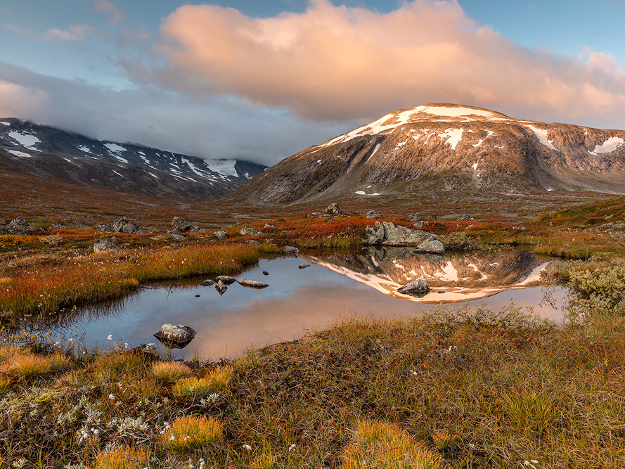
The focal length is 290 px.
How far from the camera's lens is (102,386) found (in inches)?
243

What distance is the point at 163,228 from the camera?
58610 mm

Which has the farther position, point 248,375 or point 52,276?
point 52,276

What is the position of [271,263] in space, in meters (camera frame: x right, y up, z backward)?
(-3.59, -2.57, -25.54)

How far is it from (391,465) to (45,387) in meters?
6.61

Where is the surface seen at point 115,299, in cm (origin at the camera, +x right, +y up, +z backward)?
(-988, -330, -1459)

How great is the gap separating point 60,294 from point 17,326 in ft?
8.66

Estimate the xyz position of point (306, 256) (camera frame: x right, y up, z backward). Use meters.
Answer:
(-0.58, -2.24, -29.26)

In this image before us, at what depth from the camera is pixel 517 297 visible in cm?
1502

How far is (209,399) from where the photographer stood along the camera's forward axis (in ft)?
18.9

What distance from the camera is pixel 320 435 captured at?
4670 millimetres

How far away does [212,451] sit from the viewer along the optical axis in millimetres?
4449

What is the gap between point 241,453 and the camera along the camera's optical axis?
453 centimetres

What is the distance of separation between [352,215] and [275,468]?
69.2m

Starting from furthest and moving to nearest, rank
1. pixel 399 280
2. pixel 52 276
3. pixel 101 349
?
pixel 399 280
pixel 52 276
pixel 101 349

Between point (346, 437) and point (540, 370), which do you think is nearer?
point (346, 437)

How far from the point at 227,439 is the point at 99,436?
2.04 metres

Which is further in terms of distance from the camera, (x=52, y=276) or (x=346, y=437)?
(x=52, y=276)

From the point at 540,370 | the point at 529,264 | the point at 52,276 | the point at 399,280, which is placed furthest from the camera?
the point at 529,264

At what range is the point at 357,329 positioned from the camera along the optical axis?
9427mm

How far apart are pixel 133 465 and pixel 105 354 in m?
4.98

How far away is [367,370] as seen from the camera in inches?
268

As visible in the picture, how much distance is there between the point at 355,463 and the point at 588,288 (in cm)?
1609
